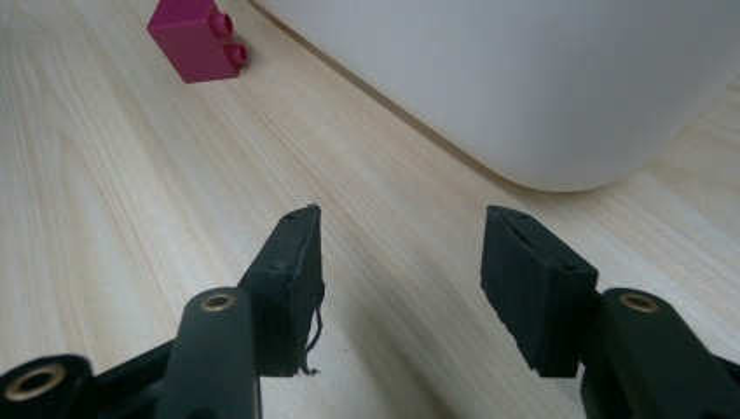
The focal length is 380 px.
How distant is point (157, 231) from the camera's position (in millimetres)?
150

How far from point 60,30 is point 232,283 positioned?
22.8 centimetres

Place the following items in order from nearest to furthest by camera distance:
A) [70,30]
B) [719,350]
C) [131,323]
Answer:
[719,350]
[131,323]
[70,30]

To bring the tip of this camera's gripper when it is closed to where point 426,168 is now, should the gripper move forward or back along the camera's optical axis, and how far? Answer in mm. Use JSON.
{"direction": "forward", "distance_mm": 34}

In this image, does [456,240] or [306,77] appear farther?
[306,77]

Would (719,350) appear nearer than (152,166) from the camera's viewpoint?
Yes

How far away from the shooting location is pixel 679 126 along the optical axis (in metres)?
0.102

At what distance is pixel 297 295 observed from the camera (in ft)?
0.229

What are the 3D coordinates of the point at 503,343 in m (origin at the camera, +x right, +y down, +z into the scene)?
(0.040, 0.040, 0.112)

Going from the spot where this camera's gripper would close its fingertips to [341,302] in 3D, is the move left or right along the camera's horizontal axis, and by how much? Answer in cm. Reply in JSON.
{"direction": "left", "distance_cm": 1.8}

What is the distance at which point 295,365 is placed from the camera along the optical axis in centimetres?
7.2

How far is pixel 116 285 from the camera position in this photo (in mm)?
141

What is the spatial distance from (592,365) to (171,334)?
0.406ft

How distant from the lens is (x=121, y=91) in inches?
7.81

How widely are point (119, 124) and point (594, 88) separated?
201 mm

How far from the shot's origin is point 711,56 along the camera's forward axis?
0.257 ft

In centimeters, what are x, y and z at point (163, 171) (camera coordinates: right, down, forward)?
(-9.0, -1.6, 16.6)

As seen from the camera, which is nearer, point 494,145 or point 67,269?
point 494,145

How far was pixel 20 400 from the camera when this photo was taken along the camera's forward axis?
4.9 cm

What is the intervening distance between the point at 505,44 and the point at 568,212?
0.066 meters

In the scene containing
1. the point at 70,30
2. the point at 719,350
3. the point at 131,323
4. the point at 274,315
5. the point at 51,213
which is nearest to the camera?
the point at 274,315

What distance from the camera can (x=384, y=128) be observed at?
0.523 feet

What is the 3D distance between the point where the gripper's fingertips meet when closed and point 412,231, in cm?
2.3

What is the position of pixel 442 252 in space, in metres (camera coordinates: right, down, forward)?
(0.025, 0.015, 0.129)

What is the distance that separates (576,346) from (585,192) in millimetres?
80

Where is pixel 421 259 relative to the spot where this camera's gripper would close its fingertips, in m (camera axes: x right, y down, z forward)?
(0.009, 0.010, 0.016)

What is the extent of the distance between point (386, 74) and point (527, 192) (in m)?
0.067
